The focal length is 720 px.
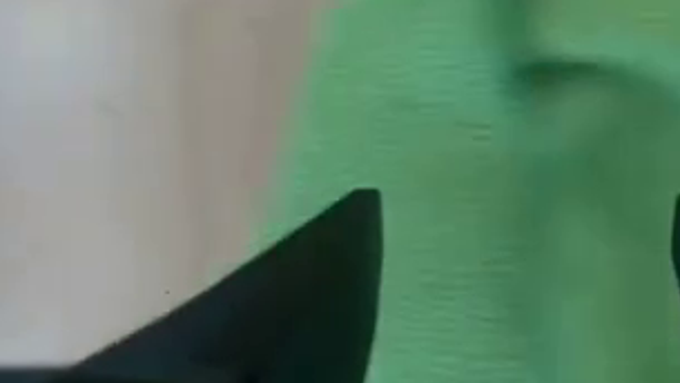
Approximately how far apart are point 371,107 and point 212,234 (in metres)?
0.054

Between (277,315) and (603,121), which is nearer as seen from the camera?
(277,315)

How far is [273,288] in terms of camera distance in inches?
3.10

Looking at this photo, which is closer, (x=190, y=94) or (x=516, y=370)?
(x=516, y=370)

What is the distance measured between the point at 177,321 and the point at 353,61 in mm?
85

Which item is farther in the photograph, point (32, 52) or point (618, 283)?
point (32, 52)

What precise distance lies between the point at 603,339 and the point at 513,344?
0.70 inches

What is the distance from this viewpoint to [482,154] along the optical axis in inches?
5.40

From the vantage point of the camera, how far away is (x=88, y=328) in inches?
7.93

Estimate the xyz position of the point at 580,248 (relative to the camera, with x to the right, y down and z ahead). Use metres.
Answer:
(0.047, 0.011, 0.138)

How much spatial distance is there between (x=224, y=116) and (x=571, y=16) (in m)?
0.081

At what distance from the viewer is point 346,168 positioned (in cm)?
15.4

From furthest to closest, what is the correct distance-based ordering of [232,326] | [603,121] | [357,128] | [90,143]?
[90,143], [357,128], [603,121], [232,326]

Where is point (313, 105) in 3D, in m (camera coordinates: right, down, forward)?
(-0.005, -0.018, 0.156)

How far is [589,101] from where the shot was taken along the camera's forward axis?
128 millimetres

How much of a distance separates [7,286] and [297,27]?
0.111 m

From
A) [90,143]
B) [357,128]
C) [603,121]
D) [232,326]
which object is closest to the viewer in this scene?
[232,326]

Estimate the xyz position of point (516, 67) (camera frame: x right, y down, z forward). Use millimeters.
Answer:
(33, -23, 130)

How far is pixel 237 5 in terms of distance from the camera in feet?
0.524

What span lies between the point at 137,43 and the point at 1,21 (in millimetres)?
39

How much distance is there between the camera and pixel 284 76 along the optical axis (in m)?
0.159

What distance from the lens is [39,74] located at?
0.614 ft

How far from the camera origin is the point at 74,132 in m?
0.187
